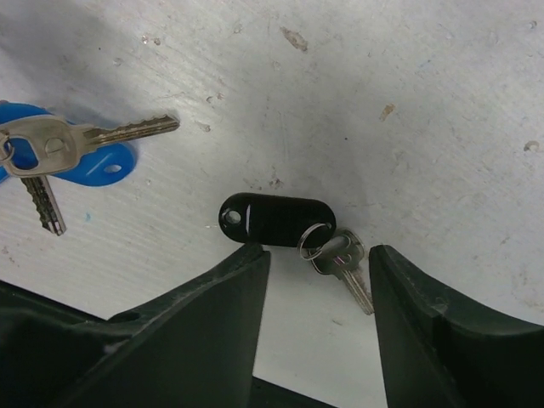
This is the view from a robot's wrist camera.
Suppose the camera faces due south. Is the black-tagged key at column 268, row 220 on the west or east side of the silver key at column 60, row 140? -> West
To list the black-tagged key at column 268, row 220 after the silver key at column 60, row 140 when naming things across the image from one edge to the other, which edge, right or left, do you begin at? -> Left
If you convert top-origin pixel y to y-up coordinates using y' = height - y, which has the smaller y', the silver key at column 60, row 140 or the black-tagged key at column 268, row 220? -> The black-tagged key
